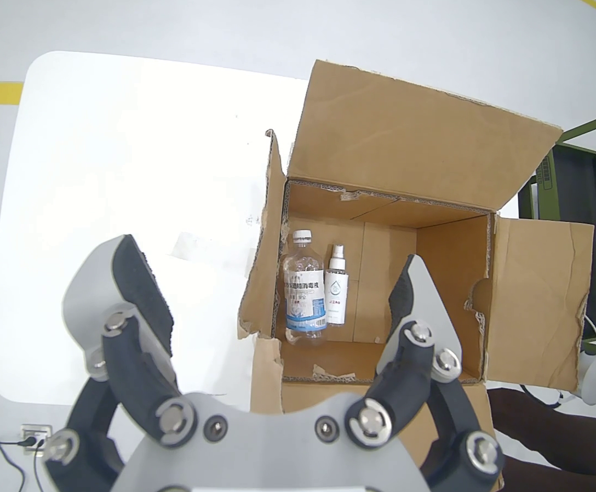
how about the surface at (122, 154), is it farther than 90 cm from the camera
no
I want to know how far the surface at (16, 261) is from the surface at (122, 154). Give it in cm. Roughly is fine.
24
For this image, is the camera closer to the surface at (541, 280) or not, when compared with the surface at (451, 10)?
yes
Looking at this photo, what's the depth of the surface at (492, 374), in cm? Roughly is fine.
36
